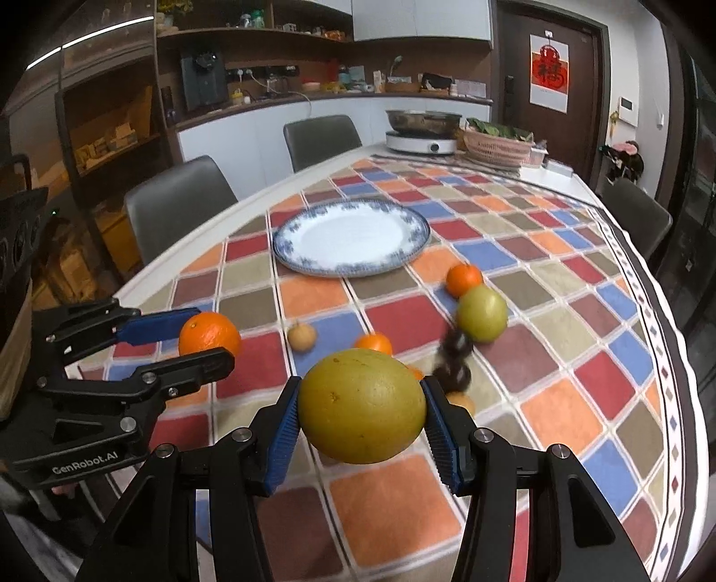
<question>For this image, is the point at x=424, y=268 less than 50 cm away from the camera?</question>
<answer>yes</answer>
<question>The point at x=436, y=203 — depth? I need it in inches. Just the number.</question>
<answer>18.3</answer>
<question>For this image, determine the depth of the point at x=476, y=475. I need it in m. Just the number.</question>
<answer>0.061</answer>
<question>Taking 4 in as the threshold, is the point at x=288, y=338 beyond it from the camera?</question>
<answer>yes</answer>
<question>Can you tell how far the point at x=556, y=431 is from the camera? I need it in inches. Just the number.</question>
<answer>6.3</answer>
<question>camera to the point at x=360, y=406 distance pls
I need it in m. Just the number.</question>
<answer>0.085</answer>
